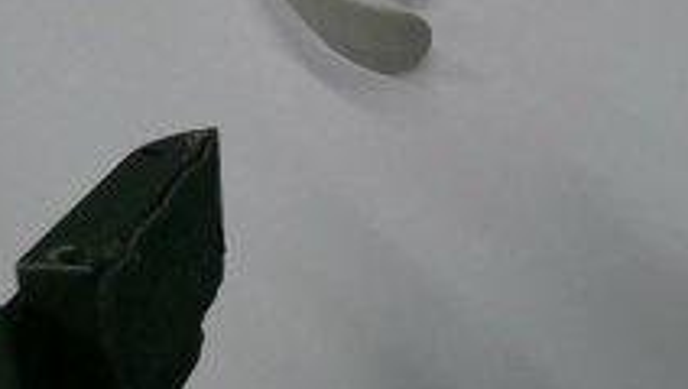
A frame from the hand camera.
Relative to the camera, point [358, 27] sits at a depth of 214 millimeters.
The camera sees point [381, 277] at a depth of 179 millimeters.
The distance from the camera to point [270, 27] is 239 millimeters.
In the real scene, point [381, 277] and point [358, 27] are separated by 80 millimeters, point to point.
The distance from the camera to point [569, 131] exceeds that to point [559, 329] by 31 millimeters.
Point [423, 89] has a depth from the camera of 212 millimeters.
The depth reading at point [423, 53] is 214 millimeters.
